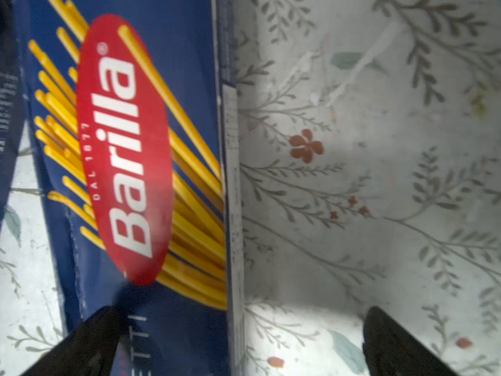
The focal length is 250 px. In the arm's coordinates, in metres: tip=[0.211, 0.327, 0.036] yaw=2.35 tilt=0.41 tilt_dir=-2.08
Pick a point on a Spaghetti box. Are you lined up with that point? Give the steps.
Spaghetti box: at (125, 30)
Going straight down, the gripper lands at: (239, 321)
Error right in the image ≈ -0.033 m
Error up in the image ≈ 0.095 m
Image right, in the arm's axes = (cos(yaw), sin(yaw)) = (cos(2.35), sin(2.35)) = (-0.703, 0.711)
Image up, in the arm's axes = (-sin(yaw), cos(yaw)) = (-0.711, -0.703)
Move = error right × image right + error up × image up = -0.033 × (-0.703, 0.711) + 0.095 × (-0.711, -0.703) = (-0.044, -0.090) m
Target = tip + move = (0.211, 0.327) + (-0.044, -0.090) = (0.167, 0.237) m
Length of the move = √((-0.044)² + (-0.090)²) = 0.100 m
Lined up (within 0.02 m)? 0.100 ≥ 0.02, so no
